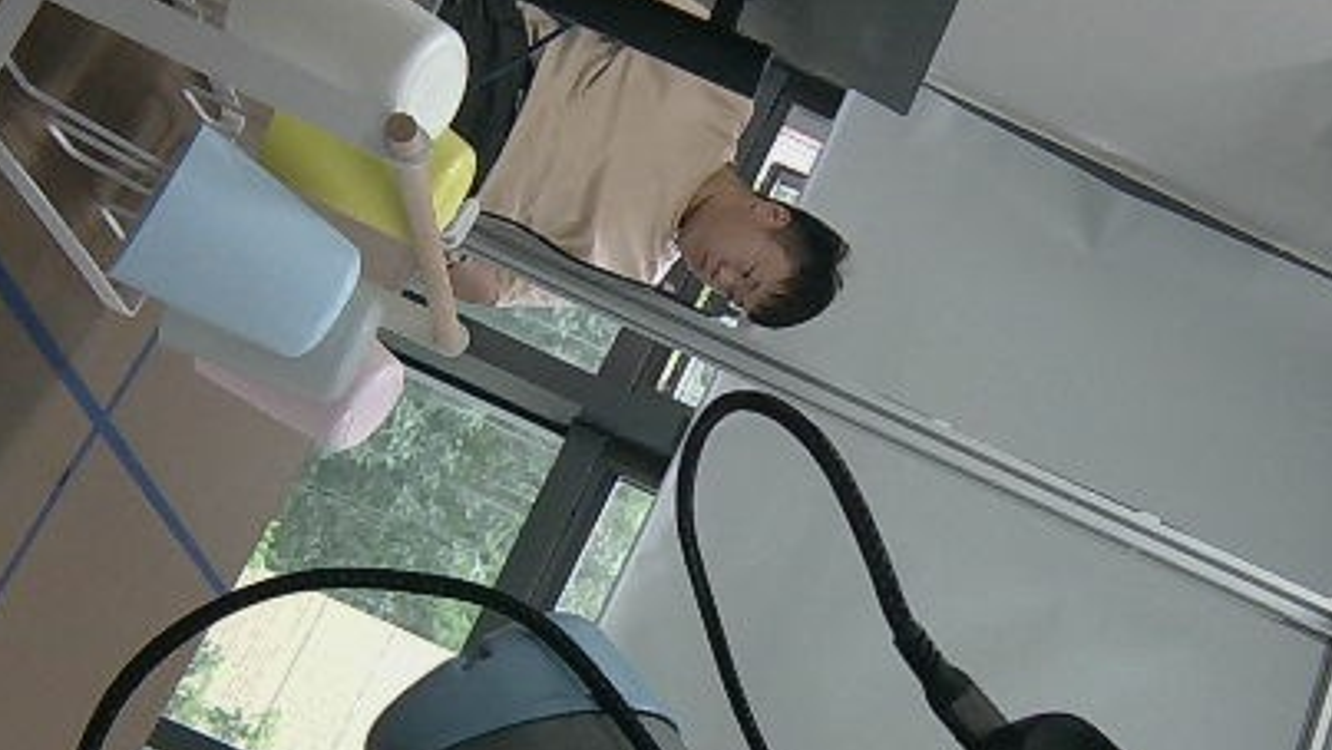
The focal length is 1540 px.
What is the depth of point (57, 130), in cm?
66.7
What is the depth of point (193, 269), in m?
0.62
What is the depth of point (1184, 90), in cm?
269.6
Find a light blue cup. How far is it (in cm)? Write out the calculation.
Location: (229, 249)
Edges: (203, 322), (290, 192)
Apparent size = √((290 − 203)² + (322 − 192)²) = 156 px
True size ≈ 6.4 cm
Depth = focal length × true size ÷ apparent size = 1540 × 6.4 ÷ 156 = 63.2 cm
